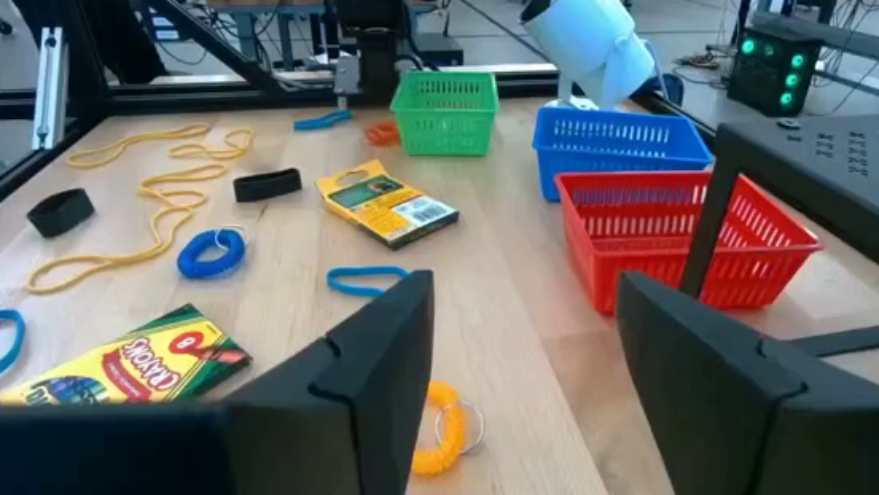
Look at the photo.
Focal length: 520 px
To drag the red basket at pixel (632, 210) away from the centre of the photo, which way should it be pulled, right or left?
A. right B. left
Answer: A
Measuring x from the photo's centre, increasing to the left, is the blue basket at pixel (578, 136)'s horizontal error positive or negative?
A. positive B. negative
Answer: B
With x increasing rightward, is the step dx from the blue basket at pixel (578, 136) to the image centre positive?
A. yes B. no
Answer: B
